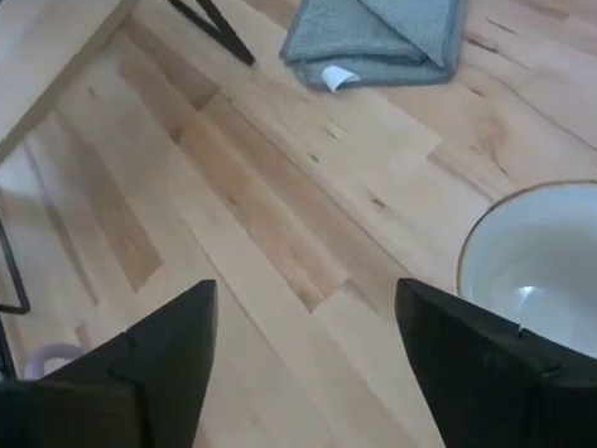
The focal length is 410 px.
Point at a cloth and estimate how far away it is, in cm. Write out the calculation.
Location: (388, 35)
Endpoints: (285, 41), (460, 41)
Apparent size = 460 − 285 = 175 px
Real size ≈ 17.1 cm
Distance = focal length × real size ÷ apparent size = 410 × 17.1 ÷ 175 = 40.1 cm
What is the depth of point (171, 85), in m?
0.506
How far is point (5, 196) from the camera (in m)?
0.602
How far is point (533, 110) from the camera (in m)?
0.306
